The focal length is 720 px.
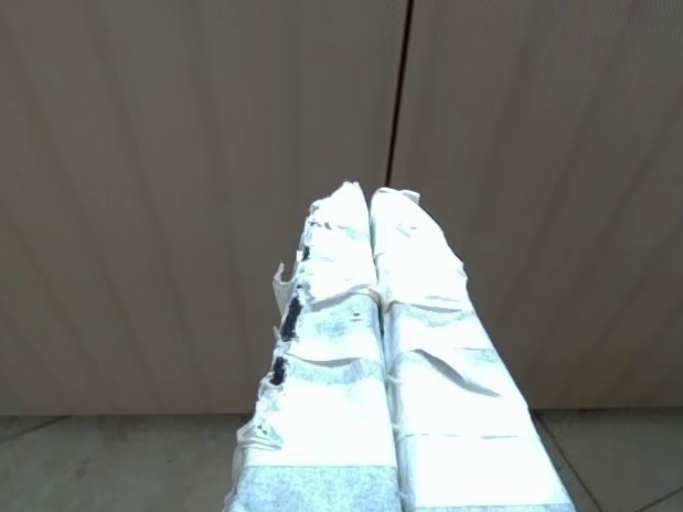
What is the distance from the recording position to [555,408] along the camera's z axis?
0.776 metres

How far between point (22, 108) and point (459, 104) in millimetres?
224

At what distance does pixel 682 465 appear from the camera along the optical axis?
756 millimetres

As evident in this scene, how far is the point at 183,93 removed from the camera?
1.176 feet

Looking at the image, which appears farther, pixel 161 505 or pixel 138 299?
pixel 161 505

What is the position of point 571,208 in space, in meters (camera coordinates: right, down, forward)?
(0.141, -0.030, 0.453)

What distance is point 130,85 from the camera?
1.157 ft

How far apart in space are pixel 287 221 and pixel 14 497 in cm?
47.0

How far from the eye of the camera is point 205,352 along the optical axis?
1.982 feet

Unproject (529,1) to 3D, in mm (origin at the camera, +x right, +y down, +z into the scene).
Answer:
(83, -113, 324)

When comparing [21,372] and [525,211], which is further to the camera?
[21,372]

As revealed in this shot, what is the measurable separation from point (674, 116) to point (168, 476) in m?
0.571

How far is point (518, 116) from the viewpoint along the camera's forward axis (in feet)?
1.258

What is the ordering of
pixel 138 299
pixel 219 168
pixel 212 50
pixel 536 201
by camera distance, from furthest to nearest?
pixel 138 299
pixel 536 201
pixel 219 168
pixel 212 50

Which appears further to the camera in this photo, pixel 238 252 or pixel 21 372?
pixel 21 372

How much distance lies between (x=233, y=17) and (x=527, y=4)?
5.19 inches

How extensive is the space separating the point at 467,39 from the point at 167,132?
162mm

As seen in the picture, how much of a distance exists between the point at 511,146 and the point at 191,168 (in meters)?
0.179

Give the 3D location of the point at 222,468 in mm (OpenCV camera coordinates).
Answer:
(-123, 218, 734)

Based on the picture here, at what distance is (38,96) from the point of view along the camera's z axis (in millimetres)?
357

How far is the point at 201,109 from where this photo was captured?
369 mm

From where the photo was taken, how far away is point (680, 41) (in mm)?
348

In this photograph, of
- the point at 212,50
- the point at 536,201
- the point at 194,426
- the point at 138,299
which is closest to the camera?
the point at 212,50
